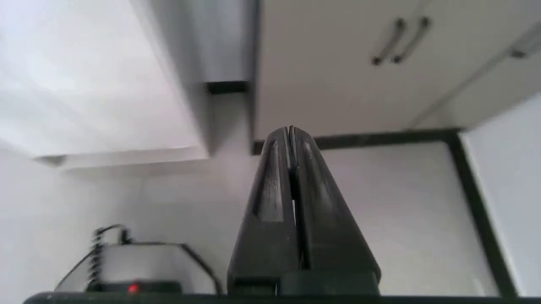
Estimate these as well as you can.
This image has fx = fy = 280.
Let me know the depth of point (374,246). 104.6 centimeters
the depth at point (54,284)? 90.3 centimeters
